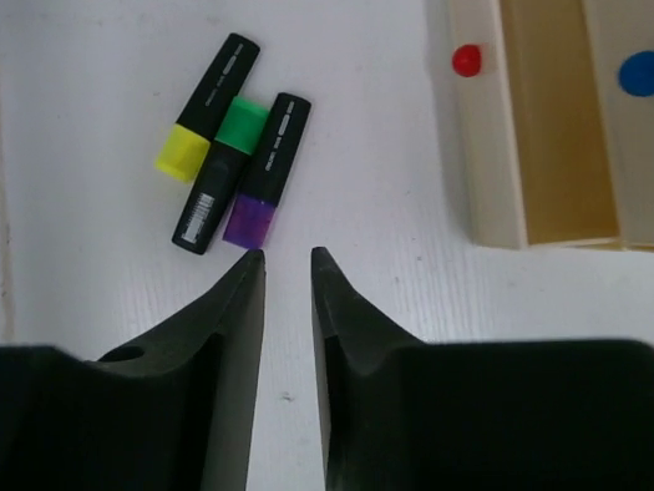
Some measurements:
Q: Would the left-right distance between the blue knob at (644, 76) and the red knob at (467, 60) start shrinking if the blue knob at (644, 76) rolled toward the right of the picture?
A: No
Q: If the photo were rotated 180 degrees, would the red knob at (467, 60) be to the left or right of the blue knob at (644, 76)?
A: Right
